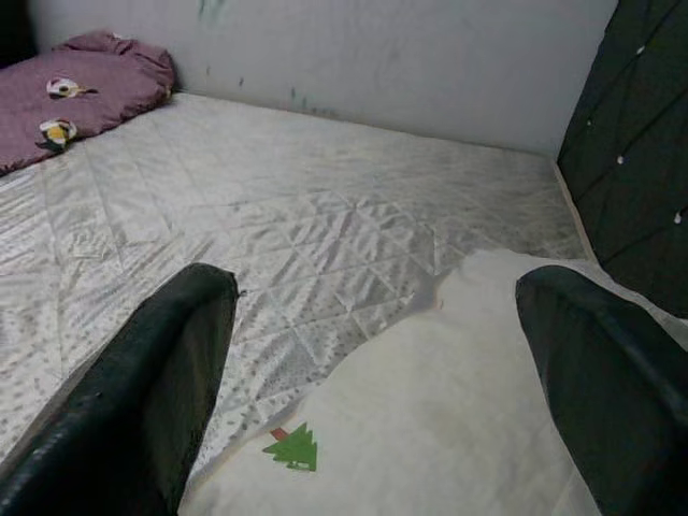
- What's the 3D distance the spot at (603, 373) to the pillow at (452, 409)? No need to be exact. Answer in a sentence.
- I get 30 cm.
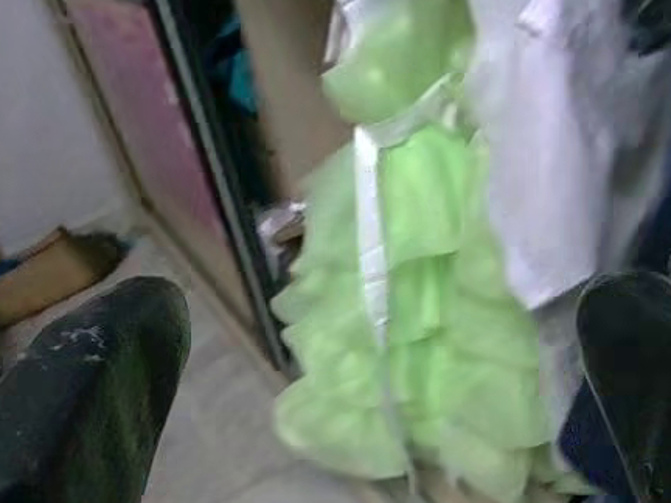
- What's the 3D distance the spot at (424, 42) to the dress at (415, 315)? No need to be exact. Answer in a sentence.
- I get 28 cm.
